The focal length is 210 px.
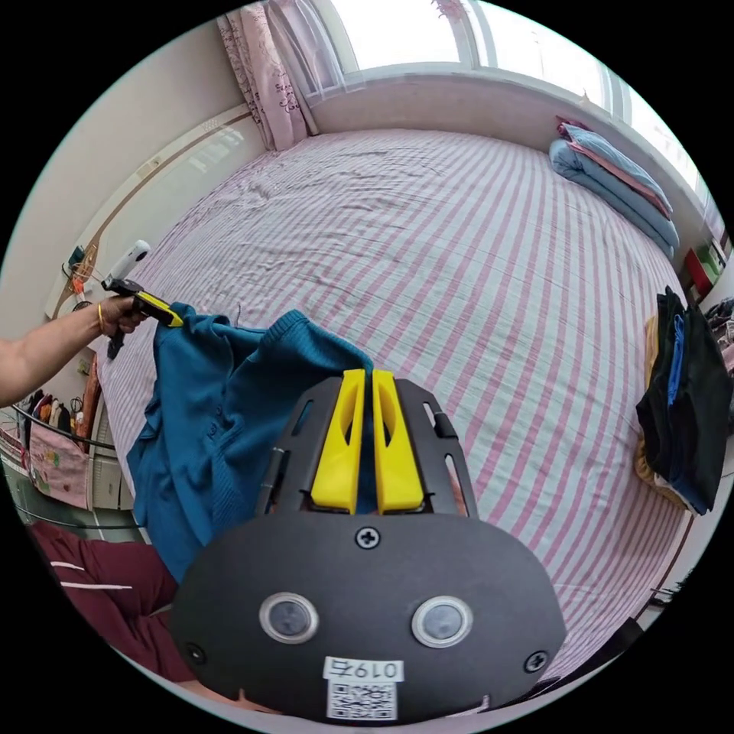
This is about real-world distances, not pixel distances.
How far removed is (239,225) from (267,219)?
0.548ft

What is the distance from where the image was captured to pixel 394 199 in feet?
1.45

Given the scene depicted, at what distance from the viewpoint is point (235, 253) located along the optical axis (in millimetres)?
543

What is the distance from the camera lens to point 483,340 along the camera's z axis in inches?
11.09

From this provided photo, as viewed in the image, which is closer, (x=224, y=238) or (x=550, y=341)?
(x=550, y=341)

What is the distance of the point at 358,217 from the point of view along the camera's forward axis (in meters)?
0.45

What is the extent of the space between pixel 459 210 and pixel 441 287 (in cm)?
25.7

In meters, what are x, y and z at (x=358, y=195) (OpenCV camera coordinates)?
(-0.018, -0.491, 0.485)

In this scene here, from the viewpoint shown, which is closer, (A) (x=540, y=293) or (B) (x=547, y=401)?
(B) (x=547, y=401)

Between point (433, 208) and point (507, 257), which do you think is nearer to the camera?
point (507, 257)

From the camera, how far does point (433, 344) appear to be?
29.9cm

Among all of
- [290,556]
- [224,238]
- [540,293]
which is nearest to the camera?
[290,556]

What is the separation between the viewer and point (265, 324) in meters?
0.38

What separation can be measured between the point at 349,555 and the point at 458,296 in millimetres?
351

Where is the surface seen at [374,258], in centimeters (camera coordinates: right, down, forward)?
(1.7, -21.5, 37.9)

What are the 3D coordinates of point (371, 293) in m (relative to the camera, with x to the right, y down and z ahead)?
(0.010, -0.131, 0.350)

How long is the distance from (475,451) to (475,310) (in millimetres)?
205

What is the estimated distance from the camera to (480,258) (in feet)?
1.08

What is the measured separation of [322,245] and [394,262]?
188 mm

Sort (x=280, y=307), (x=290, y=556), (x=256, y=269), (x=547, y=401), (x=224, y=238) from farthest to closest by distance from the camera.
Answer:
(x=224, y=238) → (x=256, y=269) → (x=280, y=307) → (x=547, y=401) → (x=290, y=556)

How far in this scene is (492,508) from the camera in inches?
8.12

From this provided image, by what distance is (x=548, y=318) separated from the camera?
0.872 ft

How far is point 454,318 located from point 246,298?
1.469ft
